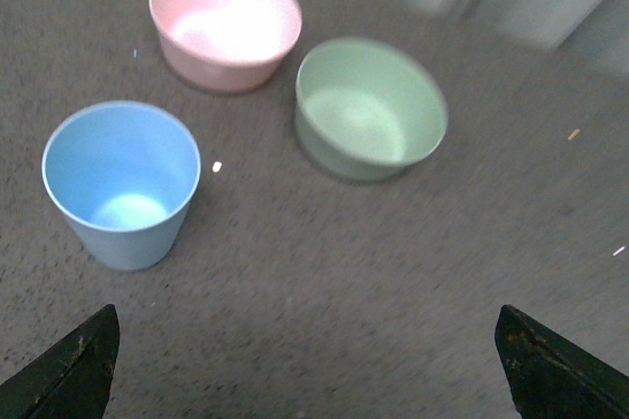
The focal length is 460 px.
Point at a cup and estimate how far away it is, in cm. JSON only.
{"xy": [121, 166], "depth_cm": 27.6}
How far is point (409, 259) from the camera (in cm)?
33.4
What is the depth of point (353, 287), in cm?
31.4
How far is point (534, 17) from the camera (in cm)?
51.5
